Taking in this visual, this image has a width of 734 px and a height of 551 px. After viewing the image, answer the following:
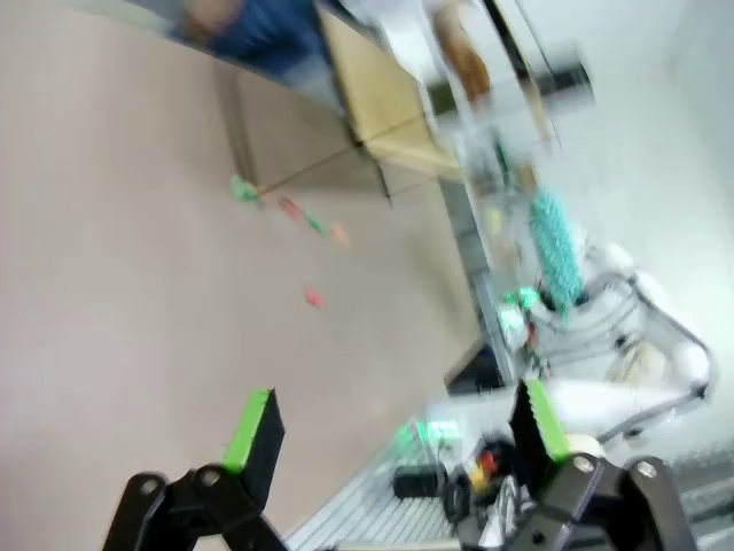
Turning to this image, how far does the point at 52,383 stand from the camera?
240 millimetres

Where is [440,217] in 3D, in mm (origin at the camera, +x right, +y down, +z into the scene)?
(201, -174, 1110)

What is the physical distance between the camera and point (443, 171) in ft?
2.152

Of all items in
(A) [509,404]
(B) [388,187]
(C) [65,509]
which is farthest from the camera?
(A) [509,404]

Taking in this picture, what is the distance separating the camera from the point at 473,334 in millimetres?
1097

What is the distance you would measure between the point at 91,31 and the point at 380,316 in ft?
1.926

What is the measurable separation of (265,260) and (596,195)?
3.379 metres

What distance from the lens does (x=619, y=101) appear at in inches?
111.81

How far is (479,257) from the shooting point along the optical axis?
1965 mm

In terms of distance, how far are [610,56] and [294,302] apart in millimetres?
3423

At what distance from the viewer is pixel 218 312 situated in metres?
0.405

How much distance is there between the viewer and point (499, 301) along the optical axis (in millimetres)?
2111

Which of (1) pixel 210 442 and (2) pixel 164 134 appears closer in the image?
(1) pixel 210 442

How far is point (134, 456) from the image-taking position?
0.282m

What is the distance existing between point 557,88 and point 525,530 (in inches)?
24.68

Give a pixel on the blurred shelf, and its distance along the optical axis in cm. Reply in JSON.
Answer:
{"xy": [384, 109], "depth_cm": 48.1}

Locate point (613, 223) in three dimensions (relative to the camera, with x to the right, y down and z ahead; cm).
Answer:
(206.0, -48.9, 304.0)

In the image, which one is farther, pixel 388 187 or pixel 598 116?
pixel 598 116
